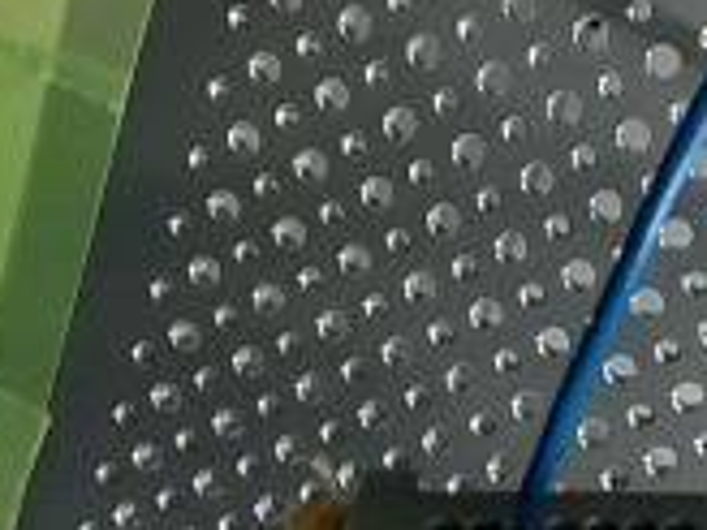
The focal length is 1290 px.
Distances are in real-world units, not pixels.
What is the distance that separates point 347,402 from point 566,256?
7.7 centimetres

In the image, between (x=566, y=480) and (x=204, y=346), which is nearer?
(x=566, y=480)

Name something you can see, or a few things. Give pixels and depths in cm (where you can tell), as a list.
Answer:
- blue cable (640, 247)
- perforated desk (338, 204): 36.4 cm

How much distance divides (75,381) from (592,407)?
154 millimetres

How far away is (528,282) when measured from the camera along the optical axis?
0.351 m

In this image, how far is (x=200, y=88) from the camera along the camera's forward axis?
0.371m

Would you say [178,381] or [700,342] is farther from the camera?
[178,381]

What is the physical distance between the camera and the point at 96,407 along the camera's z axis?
1.303 feet

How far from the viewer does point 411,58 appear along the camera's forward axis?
0.351 m

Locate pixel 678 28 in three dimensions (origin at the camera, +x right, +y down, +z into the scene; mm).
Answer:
(83, -61, 328)

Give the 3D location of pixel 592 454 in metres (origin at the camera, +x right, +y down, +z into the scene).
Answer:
(0.066, 0.052, 0.352)

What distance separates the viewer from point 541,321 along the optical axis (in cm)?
35.1

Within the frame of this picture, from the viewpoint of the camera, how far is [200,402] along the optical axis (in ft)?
1.268

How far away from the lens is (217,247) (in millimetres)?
377

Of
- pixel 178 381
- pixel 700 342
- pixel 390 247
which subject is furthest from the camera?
pixel 178 381

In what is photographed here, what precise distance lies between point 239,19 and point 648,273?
130 mm

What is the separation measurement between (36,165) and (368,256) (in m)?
0.100

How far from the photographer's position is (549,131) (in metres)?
0.343
